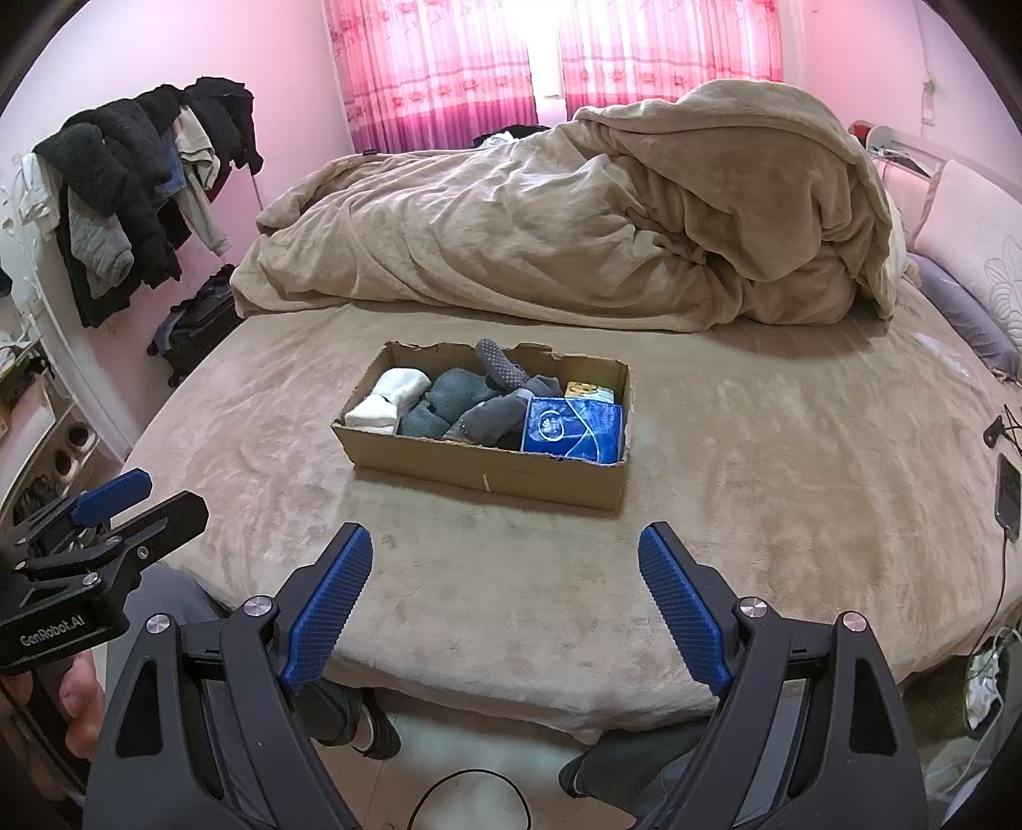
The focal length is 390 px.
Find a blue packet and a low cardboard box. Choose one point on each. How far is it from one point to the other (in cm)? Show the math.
Blue packet: at (569, 428), depth ≈ 29.8 cm
Low cardboard box: at (480, 468), depth ≈ 31.5 cm
Difference in the image plane ≈ 7.6 cm
Depth difference = 31.5 - 29.8 = 1.7 cm
Total distance = √(difference in the image plane² + depth difference²) = √(7.6² + 1.7²) = 7.8 cm
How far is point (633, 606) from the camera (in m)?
0.264
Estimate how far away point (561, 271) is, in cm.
48.9
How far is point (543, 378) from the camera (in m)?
0.342
